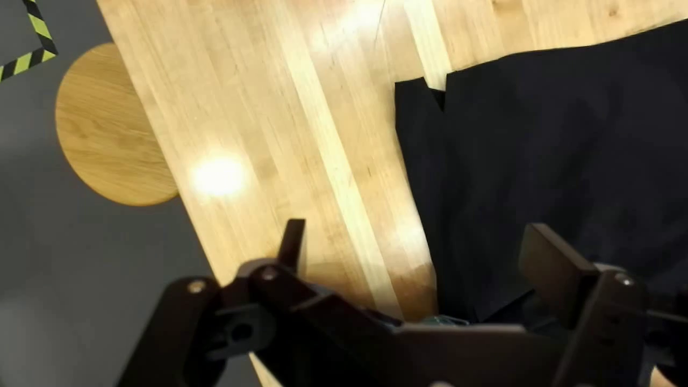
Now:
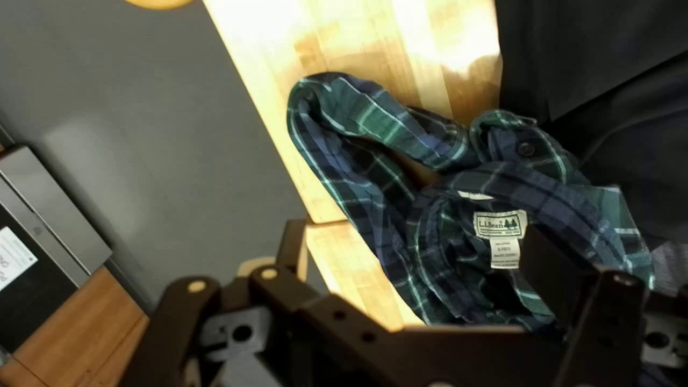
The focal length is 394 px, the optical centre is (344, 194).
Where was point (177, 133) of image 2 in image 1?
[127, 311]
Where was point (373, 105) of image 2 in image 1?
hidden
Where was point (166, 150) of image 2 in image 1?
[110, 329]
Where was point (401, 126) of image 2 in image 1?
hidden
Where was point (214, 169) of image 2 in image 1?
hidden
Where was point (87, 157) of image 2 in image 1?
[16, 340]
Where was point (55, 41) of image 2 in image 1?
[17, 221]
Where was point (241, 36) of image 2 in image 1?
[221, 248]
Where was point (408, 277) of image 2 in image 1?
out of view
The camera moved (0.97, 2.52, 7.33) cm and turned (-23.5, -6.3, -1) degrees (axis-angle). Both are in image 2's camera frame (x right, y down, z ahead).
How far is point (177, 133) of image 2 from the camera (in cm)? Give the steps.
Same point in image 1: (127, 311)
Lens distortion: small
With the camera's turn undone = (127, 311) rotated by (23.5, 6.3, 1) degrees = (186, 141)
Disparity in x = 186 − 177 = 9 px, too small to triangulate
Estimated depth ≈ 182.9 cm
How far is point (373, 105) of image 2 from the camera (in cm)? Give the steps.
Same point in image 1: hidden, so can't triangulate
Estimated depth ≈ 31.9 cm
